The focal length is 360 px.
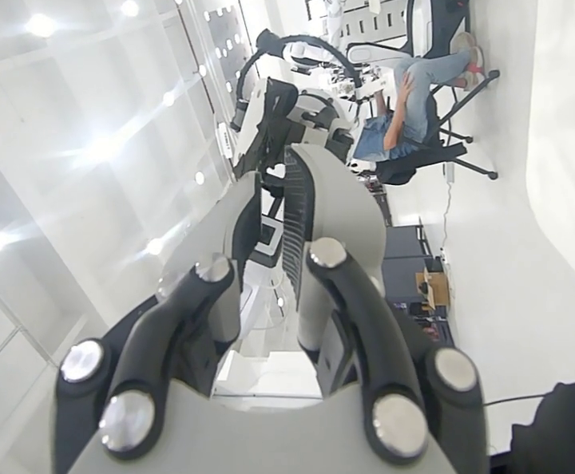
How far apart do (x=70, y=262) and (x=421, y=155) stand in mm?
4315

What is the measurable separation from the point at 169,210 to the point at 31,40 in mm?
3121

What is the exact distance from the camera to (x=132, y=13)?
16.490 feet

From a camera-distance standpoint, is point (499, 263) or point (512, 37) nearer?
point (512, 37)

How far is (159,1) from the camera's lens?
18.025 ft

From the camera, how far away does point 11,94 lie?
372.0 cm

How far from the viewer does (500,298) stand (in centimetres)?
273.4

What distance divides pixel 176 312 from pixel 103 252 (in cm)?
548.6

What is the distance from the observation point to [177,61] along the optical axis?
5851mm

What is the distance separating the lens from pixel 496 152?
2271mm

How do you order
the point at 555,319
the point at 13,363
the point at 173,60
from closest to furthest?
the point at 555,319 < the point at 13,363 < the point at 173,60

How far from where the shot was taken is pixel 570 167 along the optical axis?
0.948 ft

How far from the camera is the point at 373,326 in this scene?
77 millimetres

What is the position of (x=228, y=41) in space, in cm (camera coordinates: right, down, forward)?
(-113.1, -376.9, 618.1)

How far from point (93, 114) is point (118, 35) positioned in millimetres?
1385

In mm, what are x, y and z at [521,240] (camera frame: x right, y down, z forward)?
(1336, -8, 2169)

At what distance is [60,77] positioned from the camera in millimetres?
4166

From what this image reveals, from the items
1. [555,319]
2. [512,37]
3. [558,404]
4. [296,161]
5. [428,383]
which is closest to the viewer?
[428,383]

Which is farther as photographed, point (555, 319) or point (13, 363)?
point (13, 363)

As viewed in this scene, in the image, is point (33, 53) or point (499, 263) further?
point (33, 53)

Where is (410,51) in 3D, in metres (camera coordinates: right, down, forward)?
(0.908, -1.374, 2.453)

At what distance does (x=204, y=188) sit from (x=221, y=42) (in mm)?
2847

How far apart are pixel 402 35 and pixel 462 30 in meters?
0.856
